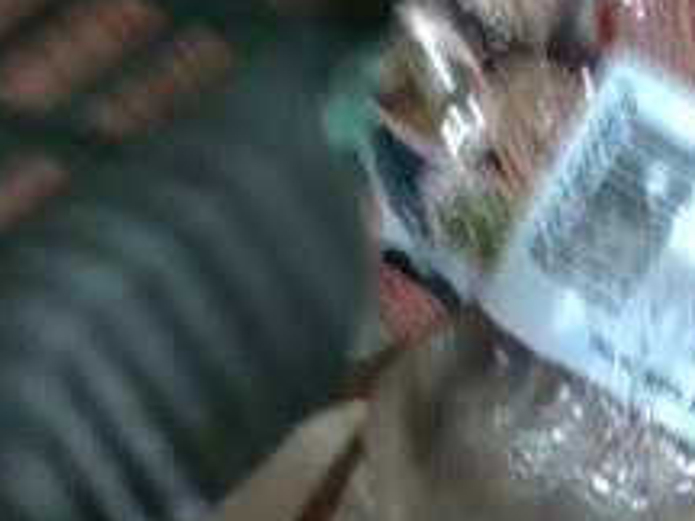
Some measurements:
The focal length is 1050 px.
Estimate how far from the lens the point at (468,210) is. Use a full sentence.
The photo places the point at (468,210) at a depth of 14.1 cm.

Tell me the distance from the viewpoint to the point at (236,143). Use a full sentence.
The point at (236,143) sits 20.1 cm from the camera.

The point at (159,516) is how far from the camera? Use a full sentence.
The distance between the lens and the point at (159,516) is 21.9 cm.

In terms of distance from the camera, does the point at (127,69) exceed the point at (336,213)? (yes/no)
no

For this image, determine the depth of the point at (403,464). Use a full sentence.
The camera's distance to the point at (403,464) comes out to 16.8 cm.

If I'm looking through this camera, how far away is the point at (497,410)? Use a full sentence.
In camera coordinates, the point at (497,410) has a depth of 15.0 cm.

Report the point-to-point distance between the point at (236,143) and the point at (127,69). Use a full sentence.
The vector from the point at (236,143) to the point at (127,69) has a length of 3.5 cm.

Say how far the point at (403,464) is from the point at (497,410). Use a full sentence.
The distance of the point at (403,464) from the point at (497,410) is about 2.4 cm.

